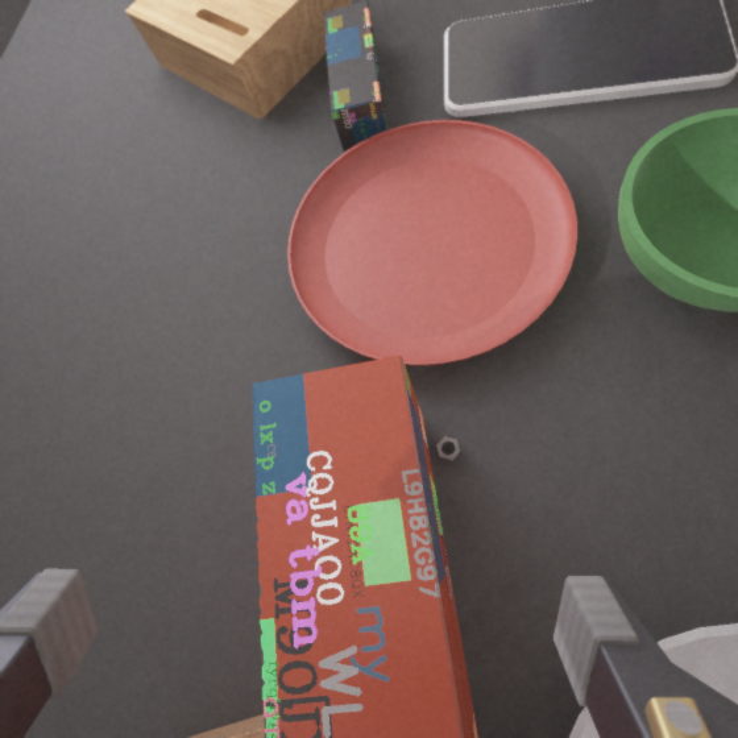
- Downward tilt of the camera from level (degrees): 67°
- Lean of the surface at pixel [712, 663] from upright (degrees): 53°
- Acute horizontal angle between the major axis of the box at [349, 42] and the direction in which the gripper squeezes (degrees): 84°
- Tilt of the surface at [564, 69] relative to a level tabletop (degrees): 0°
